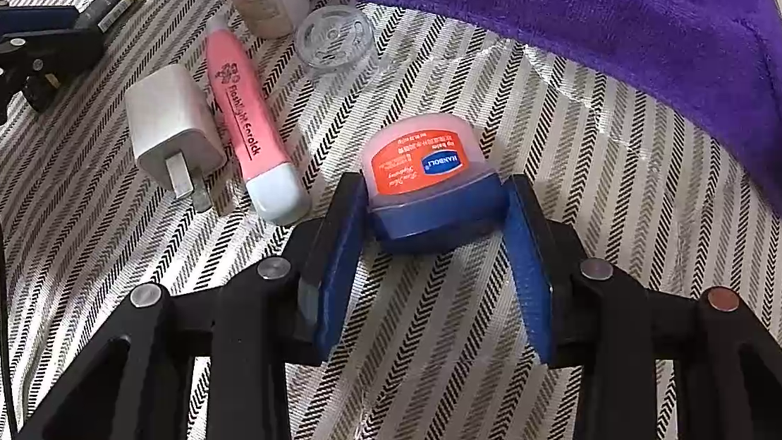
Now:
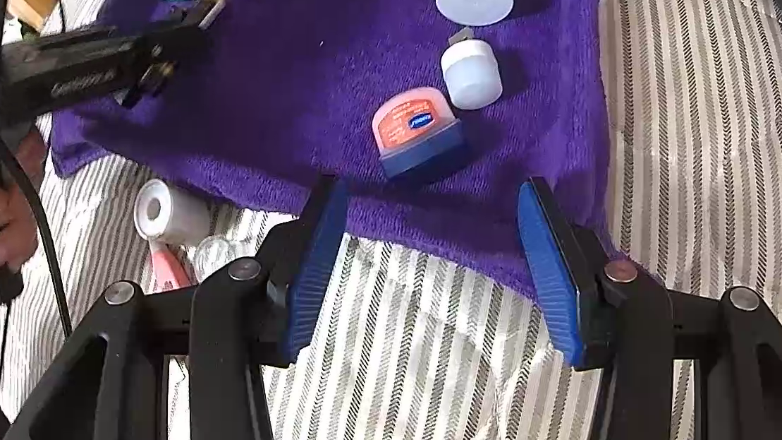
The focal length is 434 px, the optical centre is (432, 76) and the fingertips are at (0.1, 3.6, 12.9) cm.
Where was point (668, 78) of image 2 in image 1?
[779, 2]
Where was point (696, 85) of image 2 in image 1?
out of view
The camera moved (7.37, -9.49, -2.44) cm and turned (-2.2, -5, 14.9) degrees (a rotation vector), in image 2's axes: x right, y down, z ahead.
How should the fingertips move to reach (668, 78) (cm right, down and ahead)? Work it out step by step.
In image 1: (779, 2)
Lens distortion: too large to triangulate
Estimated depth ≈ 18.1 cm
Right of the camera ≈ 11.0 cm
Down from the camera ≈ 0.1 cm
Offset = (right, down, depth) - fingertips = (11.0, 0.1, 18.1) - (0.1, 3.6, 12.9) = (10.9, -3.5, 5.2) cm
Between the fingers? no
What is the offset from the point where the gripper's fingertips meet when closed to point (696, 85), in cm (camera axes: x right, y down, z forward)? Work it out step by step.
In image 1: out of view, so can't triangulate
Estimated depth ≈ 17.6 cm
Right of the camera ≈ 12.3 cm
Down from the camera ≈ 0.4 cm
Offset = (right, down, depth) - fingertips = (12.3, 0.4, 17.6) - (0.1, 3.6, 12.9) = (12.2, -3.2, 4.7) cm
Between the fingers? no
